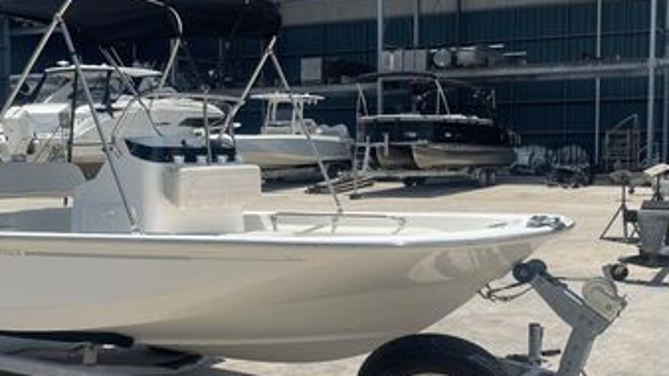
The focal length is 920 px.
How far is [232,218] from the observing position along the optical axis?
15.4 ft

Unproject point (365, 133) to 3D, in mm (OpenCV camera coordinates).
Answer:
(648, -1157, 19726)

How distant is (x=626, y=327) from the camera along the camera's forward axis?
6233 mm

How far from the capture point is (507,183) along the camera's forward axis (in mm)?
22673

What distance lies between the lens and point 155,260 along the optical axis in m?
3.55

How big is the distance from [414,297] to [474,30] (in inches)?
1076

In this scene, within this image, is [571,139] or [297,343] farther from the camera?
[571,139]

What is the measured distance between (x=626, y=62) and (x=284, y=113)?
27.7 ft

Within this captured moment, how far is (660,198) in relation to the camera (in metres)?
9.27

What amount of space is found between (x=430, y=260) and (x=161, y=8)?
256 centimetres

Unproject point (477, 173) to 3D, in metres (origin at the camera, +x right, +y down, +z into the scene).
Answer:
(3.24, -0.33, 21.03)

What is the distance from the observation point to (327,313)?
3.61 meters

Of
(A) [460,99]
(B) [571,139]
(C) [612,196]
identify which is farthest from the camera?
(B) [571,139]

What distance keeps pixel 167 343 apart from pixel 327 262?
3.42 feet

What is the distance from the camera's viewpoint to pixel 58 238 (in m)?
3.72

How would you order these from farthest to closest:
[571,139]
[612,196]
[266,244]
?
[571,139] > [612,196] > [266,244]

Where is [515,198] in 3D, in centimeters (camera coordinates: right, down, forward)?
(345, 21, 1777)

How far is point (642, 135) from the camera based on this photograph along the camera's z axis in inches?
1068

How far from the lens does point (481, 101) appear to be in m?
23.7

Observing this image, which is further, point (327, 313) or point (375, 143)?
point (375, 143)

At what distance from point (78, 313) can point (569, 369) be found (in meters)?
1.99

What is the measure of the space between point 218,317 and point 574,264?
238 inches

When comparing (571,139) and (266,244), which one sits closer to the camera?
(266,244)
